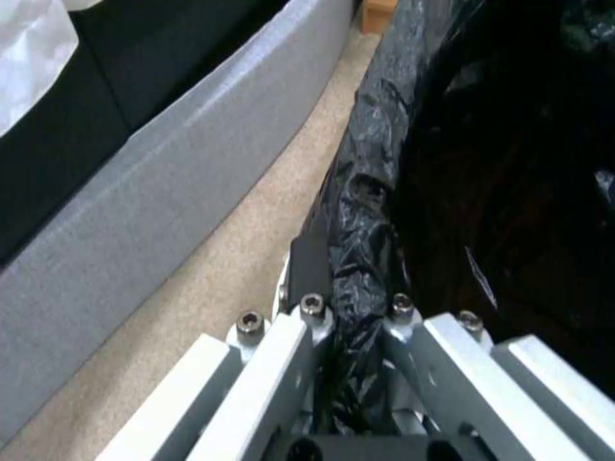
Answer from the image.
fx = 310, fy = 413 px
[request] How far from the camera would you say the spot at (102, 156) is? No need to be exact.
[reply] approximately 0.40m
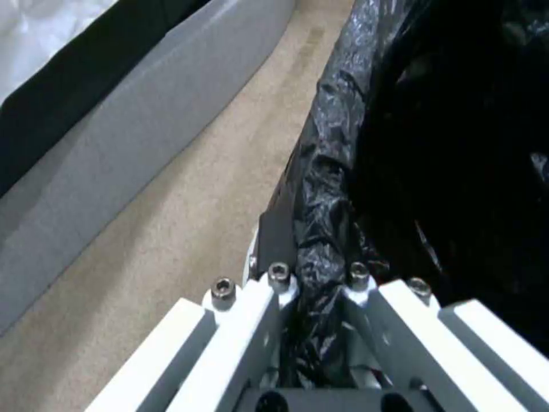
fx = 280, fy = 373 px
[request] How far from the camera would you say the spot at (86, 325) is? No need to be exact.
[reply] approximately 0.46m
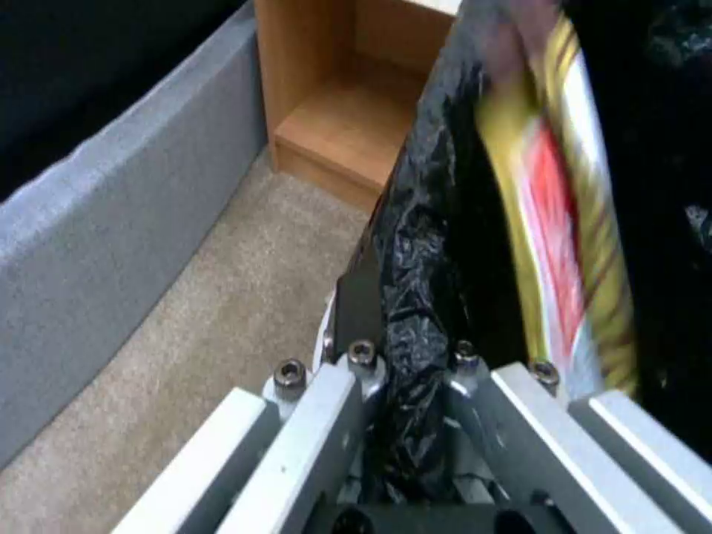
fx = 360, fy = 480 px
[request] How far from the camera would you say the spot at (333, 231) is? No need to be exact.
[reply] approximately 0.60m
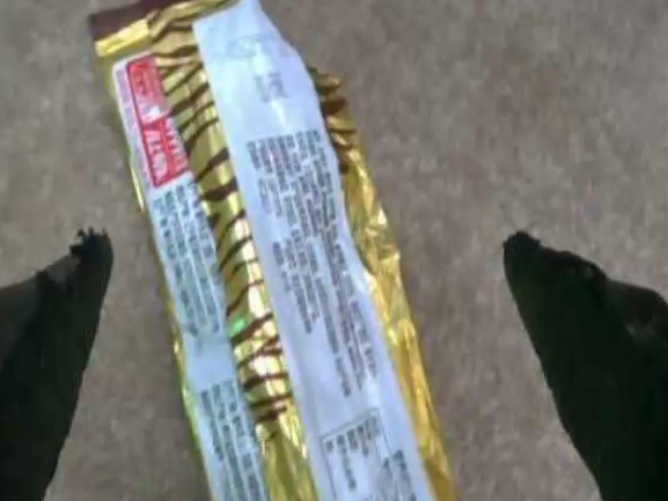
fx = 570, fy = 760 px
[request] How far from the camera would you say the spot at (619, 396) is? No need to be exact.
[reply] approximately 0.10m
